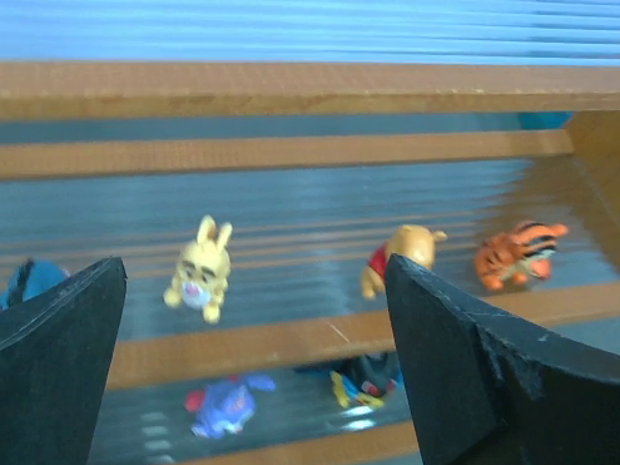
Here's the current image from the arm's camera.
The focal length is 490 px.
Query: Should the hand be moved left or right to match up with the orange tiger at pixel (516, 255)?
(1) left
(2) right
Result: 2
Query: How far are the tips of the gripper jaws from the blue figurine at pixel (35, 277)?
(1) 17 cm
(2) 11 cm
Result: 2
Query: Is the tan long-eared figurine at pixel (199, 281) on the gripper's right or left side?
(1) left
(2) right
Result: 1
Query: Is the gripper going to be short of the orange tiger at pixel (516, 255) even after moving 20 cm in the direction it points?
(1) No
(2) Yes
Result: 1
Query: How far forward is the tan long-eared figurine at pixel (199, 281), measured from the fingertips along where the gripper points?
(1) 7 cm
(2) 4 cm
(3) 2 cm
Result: 2
